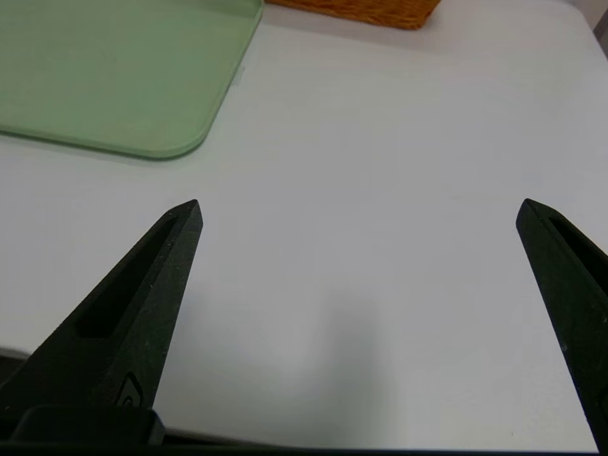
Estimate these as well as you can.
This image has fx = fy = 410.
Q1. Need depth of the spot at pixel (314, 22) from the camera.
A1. I'd estimate 44.6 centimetres.

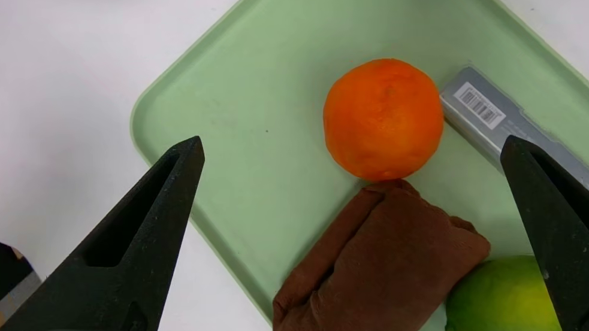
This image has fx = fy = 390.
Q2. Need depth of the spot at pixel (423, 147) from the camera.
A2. I'd estimate 21.8 centimetres.

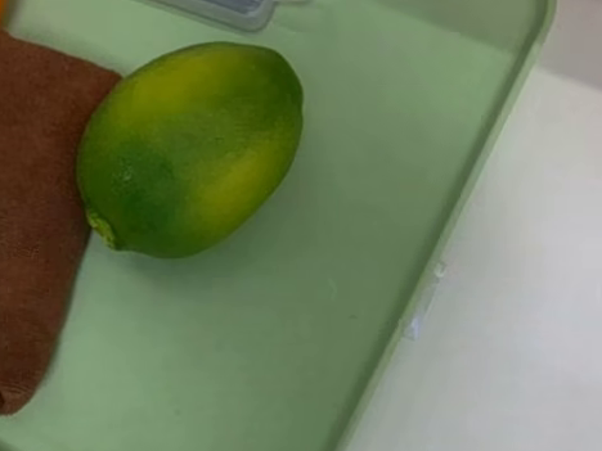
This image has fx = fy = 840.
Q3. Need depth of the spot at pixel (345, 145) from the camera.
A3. I'd estimate 32.6 centimetres.

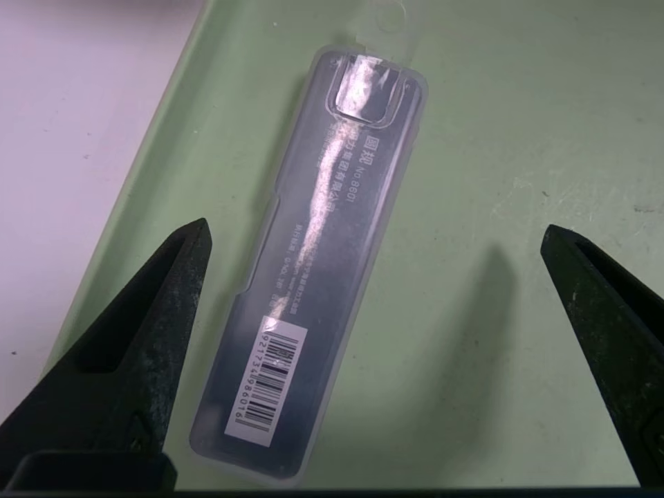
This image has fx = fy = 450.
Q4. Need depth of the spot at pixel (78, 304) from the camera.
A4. I'd estimate 14.3 centimetres.

